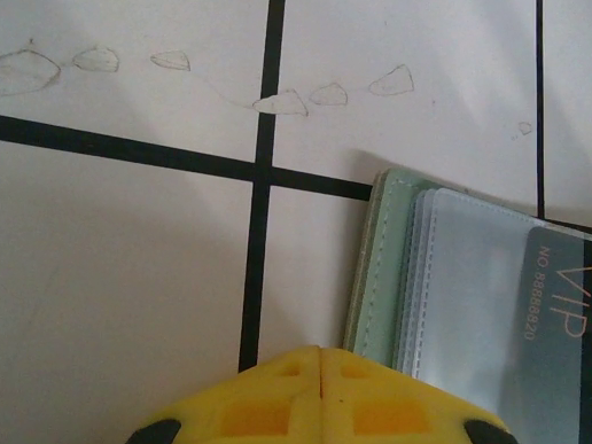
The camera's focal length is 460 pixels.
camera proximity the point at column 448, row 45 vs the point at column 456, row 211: the point at column 456, row 211
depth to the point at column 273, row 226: 94 mm
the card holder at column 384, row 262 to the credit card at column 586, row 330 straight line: 64 mm
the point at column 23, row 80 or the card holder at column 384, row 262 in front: the point at column 23, row 80
